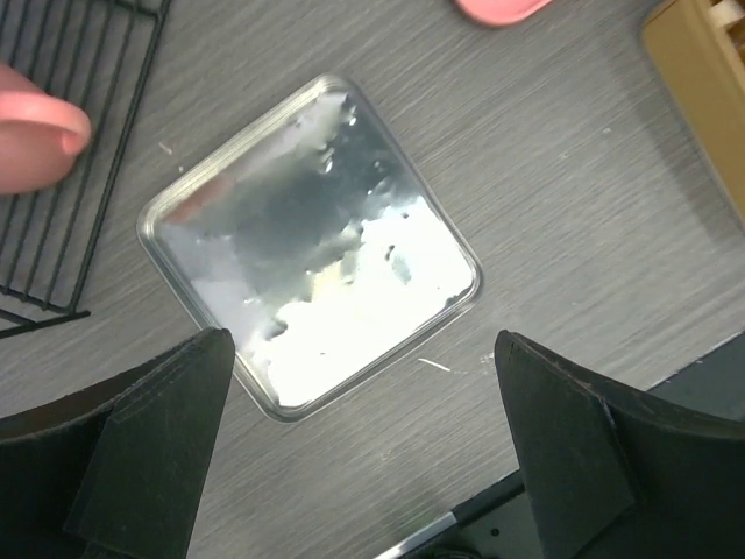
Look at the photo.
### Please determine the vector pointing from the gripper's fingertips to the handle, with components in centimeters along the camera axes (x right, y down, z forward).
(-15.9, -10.1, 6.5)

